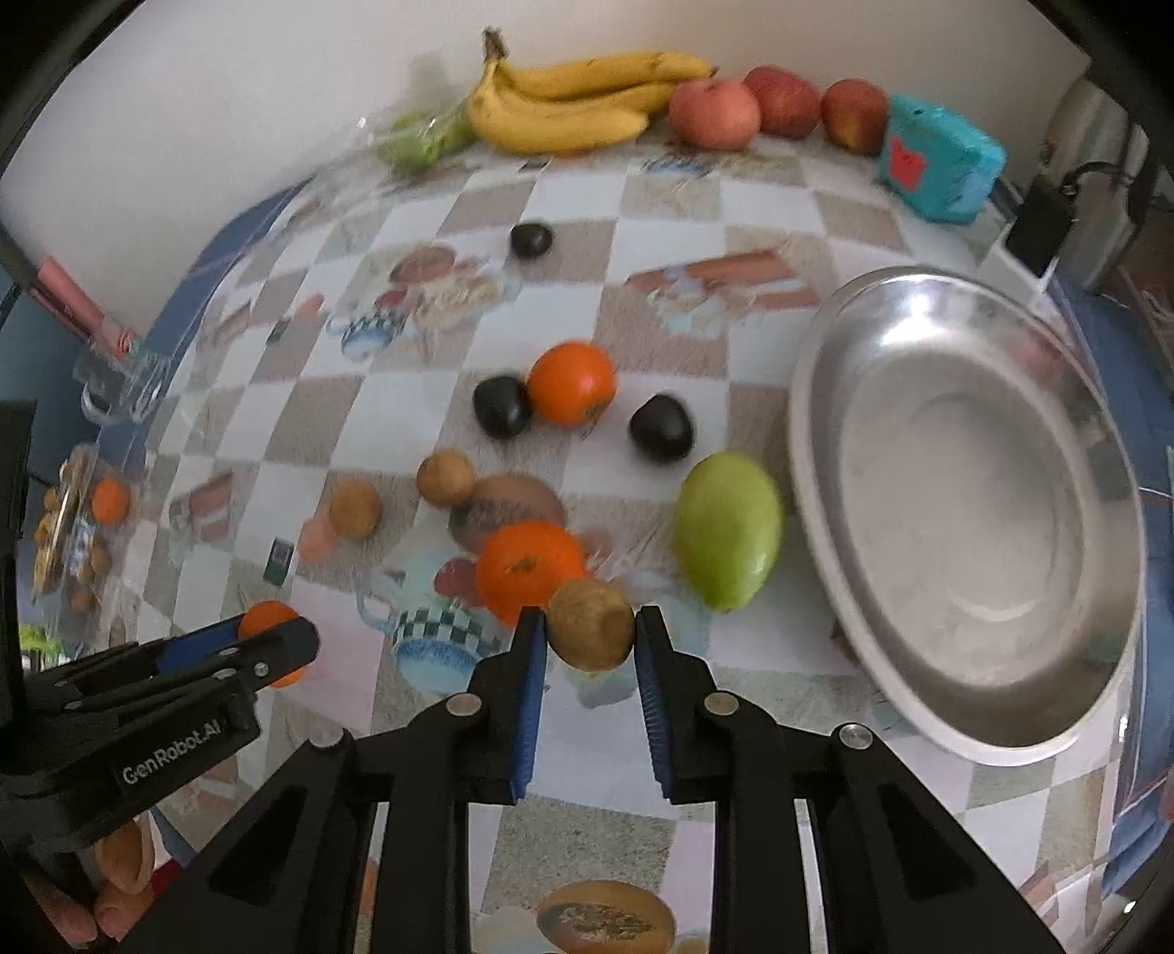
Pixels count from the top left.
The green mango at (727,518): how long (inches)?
2.1 inches
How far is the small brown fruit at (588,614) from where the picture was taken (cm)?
11.5 centimeters
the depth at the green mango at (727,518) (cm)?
13.6 centimeters
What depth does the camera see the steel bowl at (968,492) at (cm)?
15.2 centimeters
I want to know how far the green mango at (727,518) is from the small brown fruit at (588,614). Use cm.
5.4 centimeters
